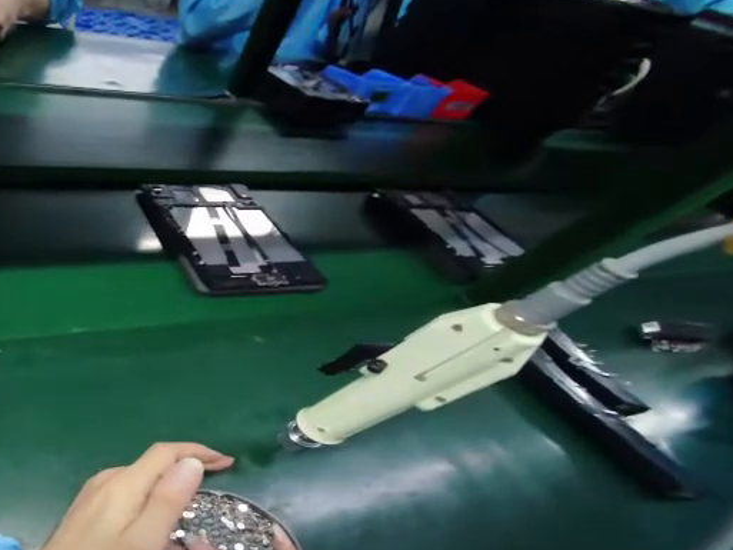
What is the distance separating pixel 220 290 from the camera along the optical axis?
0.466m

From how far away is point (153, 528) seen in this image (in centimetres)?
17.3

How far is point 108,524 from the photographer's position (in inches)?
6.58

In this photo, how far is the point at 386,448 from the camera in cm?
40.0

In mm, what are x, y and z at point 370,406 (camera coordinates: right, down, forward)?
(8, 95, 277)

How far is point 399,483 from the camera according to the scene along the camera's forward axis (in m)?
0.373

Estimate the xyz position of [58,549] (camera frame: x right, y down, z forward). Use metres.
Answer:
(-0.129, 0.173, 0.155)

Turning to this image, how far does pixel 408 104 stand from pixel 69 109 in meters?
0.673

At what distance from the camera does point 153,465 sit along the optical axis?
205 millimetres

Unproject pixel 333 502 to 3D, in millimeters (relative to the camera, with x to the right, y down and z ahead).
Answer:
(-8, 212, 323)

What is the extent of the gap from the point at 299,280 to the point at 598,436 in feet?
1.106

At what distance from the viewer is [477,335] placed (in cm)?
23.8

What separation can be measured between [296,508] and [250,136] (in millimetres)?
882

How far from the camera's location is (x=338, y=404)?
0.285 metres

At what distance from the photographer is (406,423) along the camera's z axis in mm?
442
